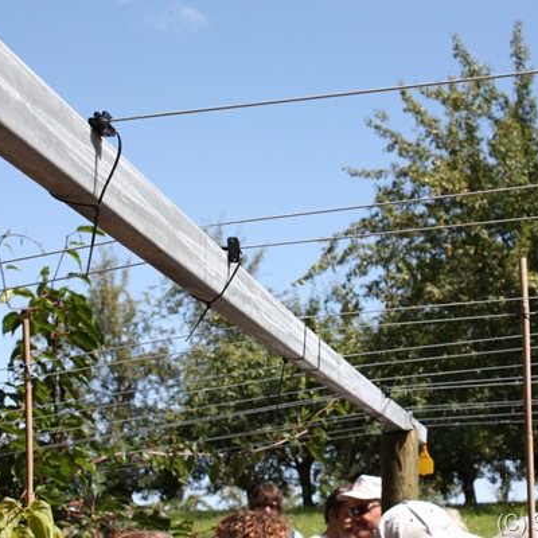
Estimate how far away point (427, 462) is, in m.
7.539
